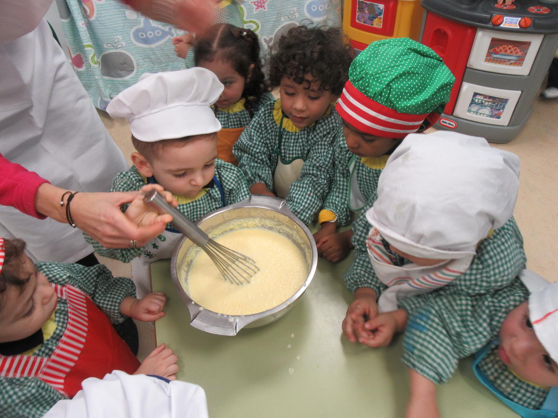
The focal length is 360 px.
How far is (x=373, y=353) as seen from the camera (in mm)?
736

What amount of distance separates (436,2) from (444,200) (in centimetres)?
162

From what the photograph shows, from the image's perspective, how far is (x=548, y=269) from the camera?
4.74 feet

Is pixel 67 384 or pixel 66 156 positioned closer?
pixel 67 384

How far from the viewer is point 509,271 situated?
0.65 meters

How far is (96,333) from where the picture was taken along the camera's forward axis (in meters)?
0.85

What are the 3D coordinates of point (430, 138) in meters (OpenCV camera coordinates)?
(0.26, -0.12, 0.62)

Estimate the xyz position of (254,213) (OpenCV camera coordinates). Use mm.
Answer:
(-61, 11, 905)

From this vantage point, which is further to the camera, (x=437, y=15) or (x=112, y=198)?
(x=437, y=15)

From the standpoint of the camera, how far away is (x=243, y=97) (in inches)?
54.9

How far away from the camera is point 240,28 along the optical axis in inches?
53.0

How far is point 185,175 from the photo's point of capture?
886 millimetres

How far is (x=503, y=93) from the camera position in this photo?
1.83 m

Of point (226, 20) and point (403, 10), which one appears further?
point (403, 10)

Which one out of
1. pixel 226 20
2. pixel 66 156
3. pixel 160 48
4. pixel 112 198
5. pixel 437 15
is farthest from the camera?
pixel 160 48

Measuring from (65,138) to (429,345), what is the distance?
3.42 feet

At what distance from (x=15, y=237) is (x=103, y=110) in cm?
167

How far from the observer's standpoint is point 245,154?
48.4 inches

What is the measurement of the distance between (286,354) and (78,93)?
0.90 meters

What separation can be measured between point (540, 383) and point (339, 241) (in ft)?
1.58

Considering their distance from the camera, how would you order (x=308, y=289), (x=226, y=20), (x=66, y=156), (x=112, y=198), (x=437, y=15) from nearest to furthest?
(x=112, y=198)
(x=308, y=289)
(x=66, y=156)
(x=226, y=20)
(x=437, y=15)

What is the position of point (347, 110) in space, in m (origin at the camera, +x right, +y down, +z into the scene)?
(0.17, -0.24, 0.88)

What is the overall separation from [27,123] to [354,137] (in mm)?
821
